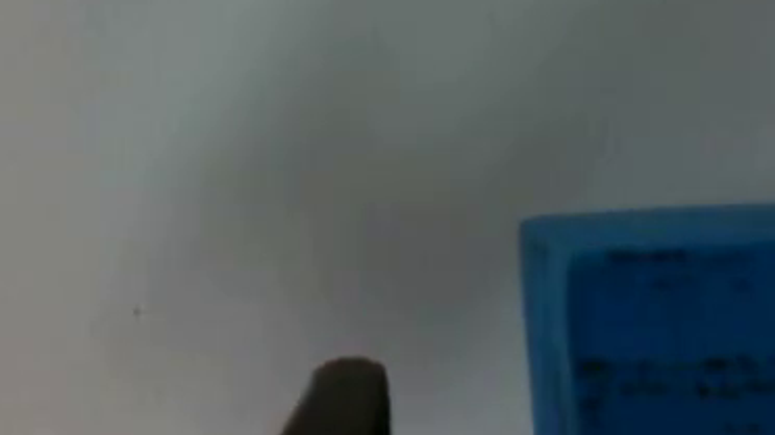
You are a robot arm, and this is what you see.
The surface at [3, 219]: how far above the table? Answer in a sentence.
Its height is 0.0 in.
